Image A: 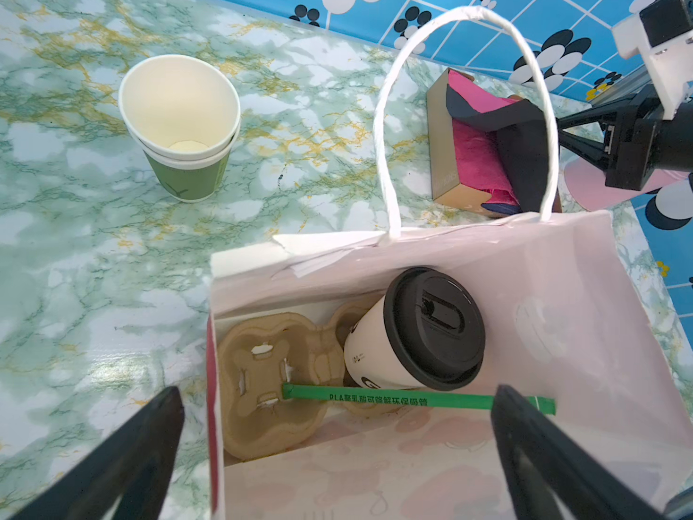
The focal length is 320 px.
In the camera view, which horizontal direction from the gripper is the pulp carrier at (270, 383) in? Left
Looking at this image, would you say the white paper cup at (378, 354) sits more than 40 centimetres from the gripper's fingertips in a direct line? No
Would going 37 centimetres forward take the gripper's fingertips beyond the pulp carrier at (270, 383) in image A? Yes
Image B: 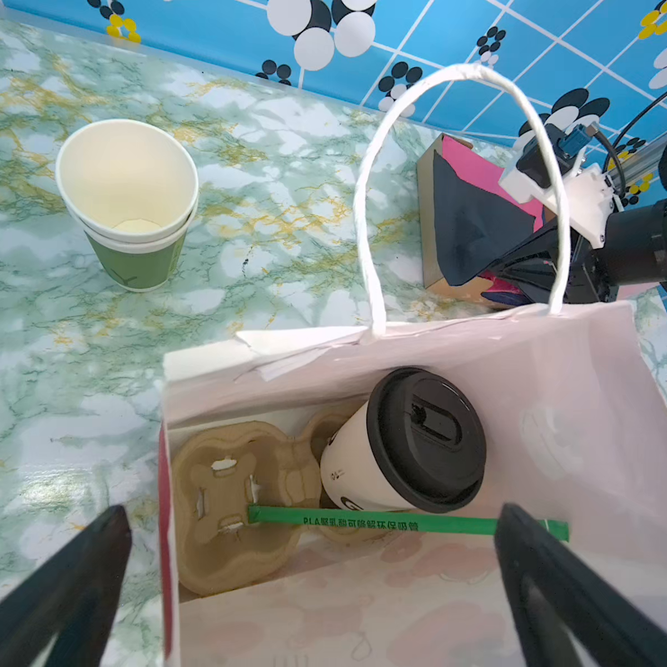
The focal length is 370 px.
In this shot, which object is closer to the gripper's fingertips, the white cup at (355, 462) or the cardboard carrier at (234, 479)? The white cup
